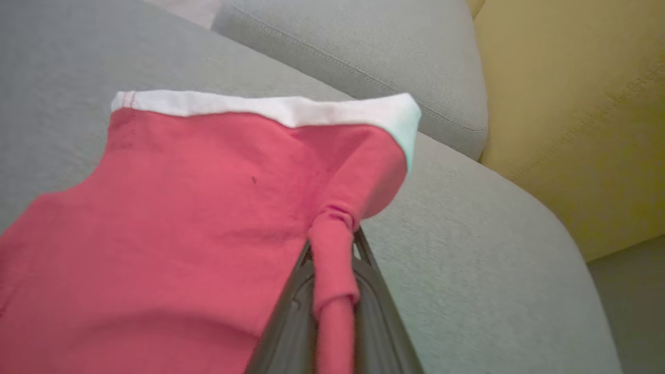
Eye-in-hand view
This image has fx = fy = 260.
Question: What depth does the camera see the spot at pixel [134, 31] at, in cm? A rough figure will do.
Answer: 23 cm

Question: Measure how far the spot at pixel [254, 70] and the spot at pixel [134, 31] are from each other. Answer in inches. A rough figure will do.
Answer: 4 in

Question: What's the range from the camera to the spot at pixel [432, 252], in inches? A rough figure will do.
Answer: 8 in

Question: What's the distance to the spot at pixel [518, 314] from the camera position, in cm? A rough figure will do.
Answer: 20 cm

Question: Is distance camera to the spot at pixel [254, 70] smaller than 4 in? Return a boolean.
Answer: false

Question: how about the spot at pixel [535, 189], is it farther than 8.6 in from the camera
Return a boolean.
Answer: true

